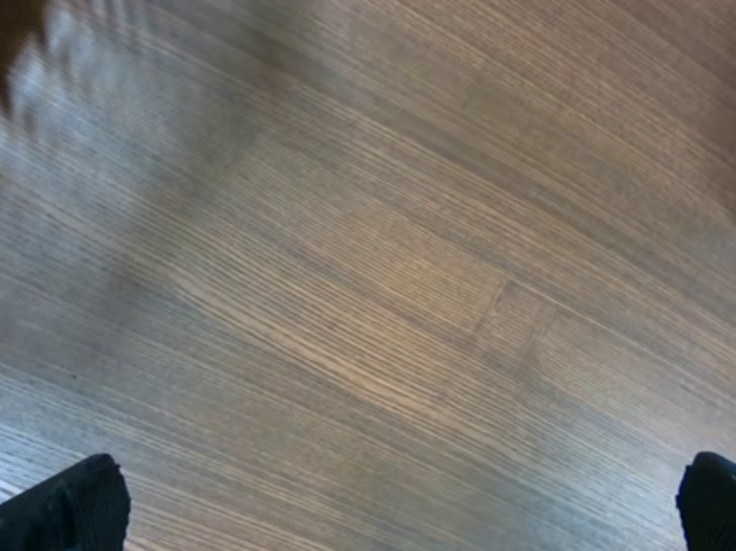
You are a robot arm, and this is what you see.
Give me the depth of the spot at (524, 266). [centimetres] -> Looks like 33.2 centimetres.
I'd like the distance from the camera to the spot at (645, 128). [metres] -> Close to 0.346 metres.
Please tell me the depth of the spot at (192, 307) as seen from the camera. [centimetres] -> It's about 30.3 centimetres away.
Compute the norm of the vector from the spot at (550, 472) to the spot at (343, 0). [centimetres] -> 30.3 centimetres or so.
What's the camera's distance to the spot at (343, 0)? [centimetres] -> Looks like 31.9 centimetres.
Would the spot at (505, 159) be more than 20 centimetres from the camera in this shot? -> yes
